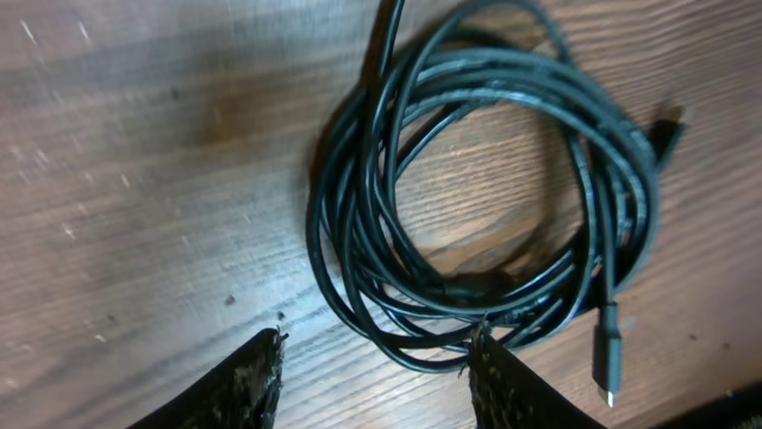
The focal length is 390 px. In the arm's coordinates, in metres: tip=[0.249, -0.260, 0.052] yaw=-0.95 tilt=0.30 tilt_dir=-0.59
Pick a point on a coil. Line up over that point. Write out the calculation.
Coil: pixel (333, 221)
Going straight down, the gripper lands at: (341, 260)
Error right in the picture ≈ -0.002 m
Error up in the picture ≈ 0.013 m
Picture right, in the arm's axes = (cos(yaw), sin(yaw)) = (cos(-0.95), sin(-0.95)) = (0.582, -0.813)
Picture up, in the arm's axes = (-sin(yaw), cos(yaw)) = (0.813, 0.582)
Move = error right · picture right + error up · picture up = -0.002 · (0.582, -0.813) + 0.013 · (0.813, 0.582) = (0.009, 0.009) m
New position = tip + move = (0.249, -0.260) + (0.009, 0.009) = (0.258, -0.251) m
Distance to move = √(0.009² + 0.009²) = 0.013 m
Lined up before moving (within 0.02 m)? 0.013 < 0.02, so yes
